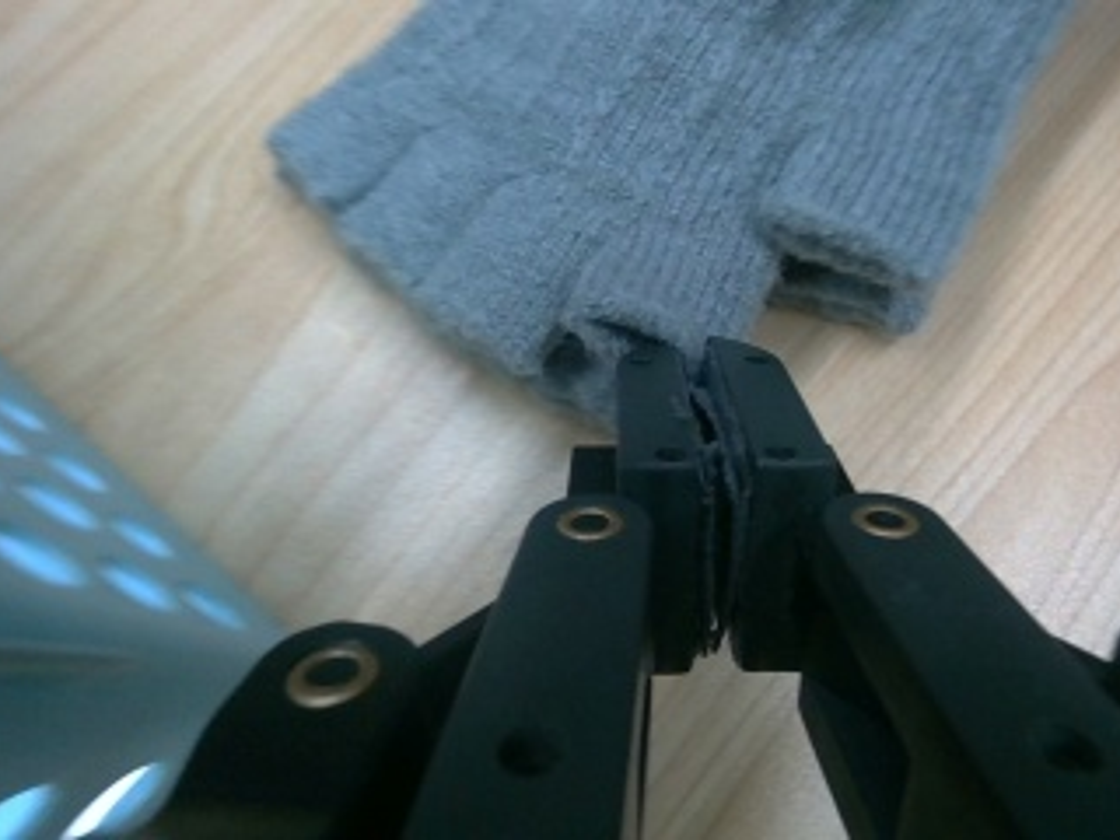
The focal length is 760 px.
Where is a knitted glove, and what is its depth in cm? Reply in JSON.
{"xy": [575, 162], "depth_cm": 13.5}
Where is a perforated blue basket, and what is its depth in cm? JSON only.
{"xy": [82, 635], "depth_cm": 6.3}
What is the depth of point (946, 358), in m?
0.13
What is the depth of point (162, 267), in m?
0.14
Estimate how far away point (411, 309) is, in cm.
13.8
